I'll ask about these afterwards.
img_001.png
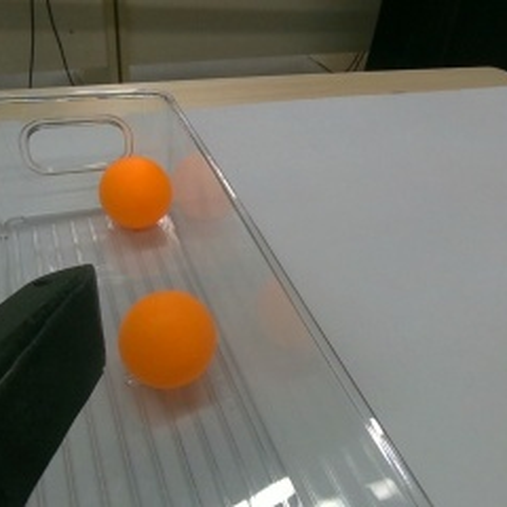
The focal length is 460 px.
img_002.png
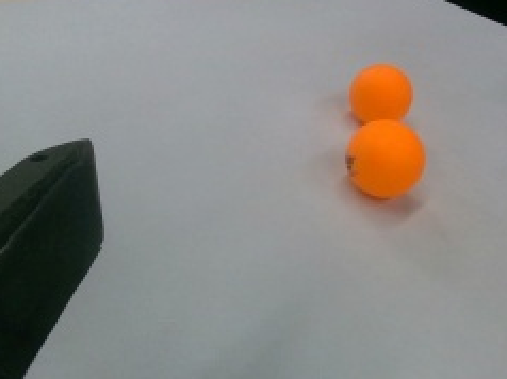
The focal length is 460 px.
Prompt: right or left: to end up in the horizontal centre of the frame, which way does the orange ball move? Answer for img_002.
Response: left

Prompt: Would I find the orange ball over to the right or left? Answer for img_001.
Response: left

